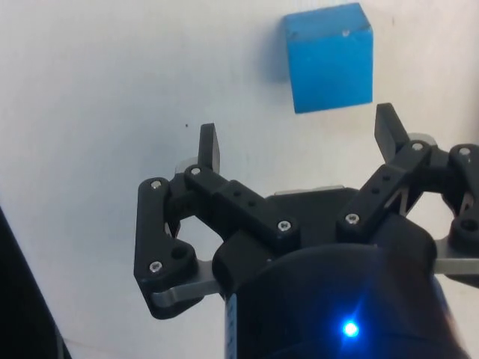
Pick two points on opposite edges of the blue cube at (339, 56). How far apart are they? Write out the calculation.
Actual size ≈ 5.0 cm
Edge pixels: (288, 63), (372, 52)
Size in the image = √((372 - 288)² + (63 - 52)²) = 85 px
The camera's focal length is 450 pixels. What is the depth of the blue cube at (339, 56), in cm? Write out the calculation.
Depth = focal length × actual size / size in the image = 450 × 5.0 / 85 = 26.5 cm
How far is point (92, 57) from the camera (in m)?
0.33
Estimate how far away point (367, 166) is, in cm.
38.8
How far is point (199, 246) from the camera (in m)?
0.46
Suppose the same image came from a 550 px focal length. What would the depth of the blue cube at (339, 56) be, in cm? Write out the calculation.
Depth = focal length × actual size / size in the image = 550 × 5.0 / 85 = 32.4 cm
